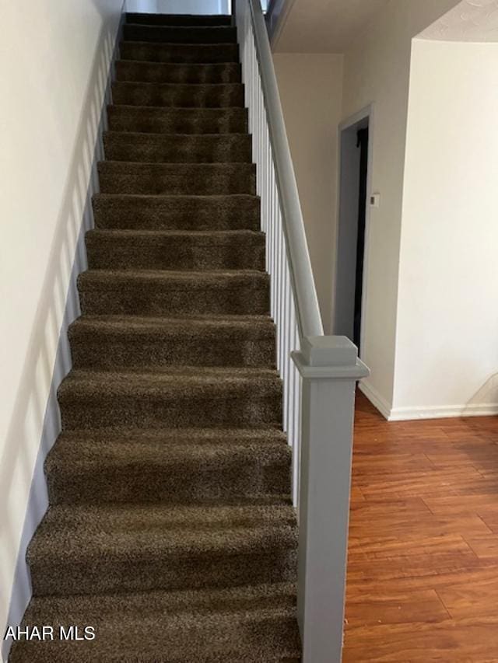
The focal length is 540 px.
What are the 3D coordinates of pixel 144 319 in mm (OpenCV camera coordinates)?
(-461, -51, 2387)

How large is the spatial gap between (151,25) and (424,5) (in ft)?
7.94

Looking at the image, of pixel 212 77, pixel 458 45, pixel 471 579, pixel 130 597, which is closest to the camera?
pixel 130 597

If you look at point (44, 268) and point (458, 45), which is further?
point (458, 45)

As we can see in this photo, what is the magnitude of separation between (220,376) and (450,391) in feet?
6.53

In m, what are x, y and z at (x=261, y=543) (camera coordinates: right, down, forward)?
(0.04, 0.67, 1.71)

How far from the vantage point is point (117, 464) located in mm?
1879

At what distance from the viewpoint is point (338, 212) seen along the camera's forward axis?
4.43 m

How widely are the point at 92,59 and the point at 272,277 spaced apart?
1.68 metres

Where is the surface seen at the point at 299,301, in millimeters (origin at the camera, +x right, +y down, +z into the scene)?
(144, -83, 1527)

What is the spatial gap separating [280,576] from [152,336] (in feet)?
3.44

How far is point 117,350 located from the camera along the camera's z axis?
89.1 inches

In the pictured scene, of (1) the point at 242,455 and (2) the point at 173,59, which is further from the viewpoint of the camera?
(2) the point at 173,59

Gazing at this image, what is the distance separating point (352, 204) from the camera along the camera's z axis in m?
4.42

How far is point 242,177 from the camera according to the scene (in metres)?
3.03

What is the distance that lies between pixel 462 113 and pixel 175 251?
191 centimetres

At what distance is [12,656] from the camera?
151 cm

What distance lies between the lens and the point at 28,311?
1769 millimetres

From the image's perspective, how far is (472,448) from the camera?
310 centimetres

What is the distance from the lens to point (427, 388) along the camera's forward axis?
3.51 metres

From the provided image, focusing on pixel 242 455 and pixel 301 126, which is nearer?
pixel 242 455

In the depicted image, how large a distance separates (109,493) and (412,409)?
224 centimetres

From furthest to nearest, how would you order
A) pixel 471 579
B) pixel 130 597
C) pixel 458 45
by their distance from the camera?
1. pixel 458 45
2. pixel 471 579
3. pixel 130 597
